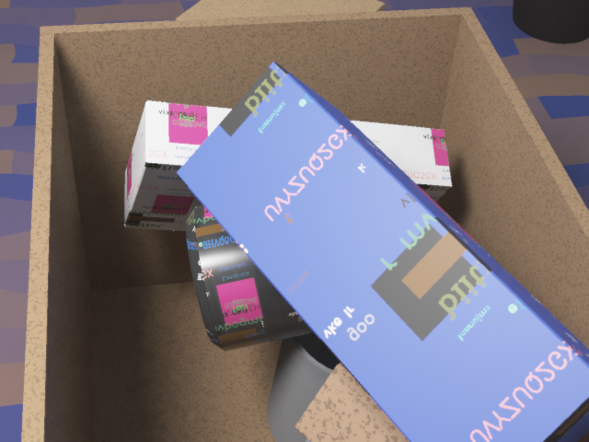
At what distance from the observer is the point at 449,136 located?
0.622 meters

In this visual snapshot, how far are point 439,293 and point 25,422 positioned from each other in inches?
6.46

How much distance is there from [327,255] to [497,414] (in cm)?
9.5

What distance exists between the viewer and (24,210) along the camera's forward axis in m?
0.753

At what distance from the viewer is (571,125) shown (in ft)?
2.864

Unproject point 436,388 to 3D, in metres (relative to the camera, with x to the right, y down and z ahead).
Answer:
(0.054, 0.064, 0.363)

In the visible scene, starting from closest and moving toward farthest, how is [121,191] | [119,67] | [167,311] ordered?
[119,67]
[121,191]
[167,311]

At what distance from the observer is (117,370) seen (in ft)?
2.096

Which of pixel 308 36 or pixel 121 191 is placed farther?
pixel 121 191

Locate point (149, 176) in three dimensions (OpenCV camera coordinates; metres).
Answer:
(-0.079, -0.024, 0.517)

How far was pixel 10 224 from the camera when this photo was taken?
741 mm

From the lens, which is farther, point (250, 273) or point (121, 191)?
point (121, 191)

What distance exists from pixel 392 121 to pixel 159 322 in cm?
21.6

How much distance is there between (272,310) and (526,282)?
0.459ft

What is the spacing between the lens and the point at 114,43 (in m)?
0.554

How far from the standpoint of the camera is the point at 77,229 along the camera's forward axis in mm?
607

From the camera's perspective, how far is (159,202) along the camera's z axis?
54.9cm

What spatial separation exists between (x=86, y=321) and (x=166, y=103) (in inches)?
6.84

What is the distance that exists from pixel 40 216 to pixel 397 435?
0.621ft

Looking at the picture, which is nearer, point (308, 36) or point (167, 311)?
point (308, 36)

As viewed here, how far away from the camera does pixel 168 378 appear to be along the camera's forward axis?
637 mm

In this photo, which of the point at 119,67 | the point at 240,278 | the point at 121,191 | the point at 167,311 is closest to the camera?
the point at 240,278

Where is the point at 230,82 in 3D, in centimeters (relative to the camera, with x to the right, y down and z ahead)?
(-4.0, -8.6, 58.6)
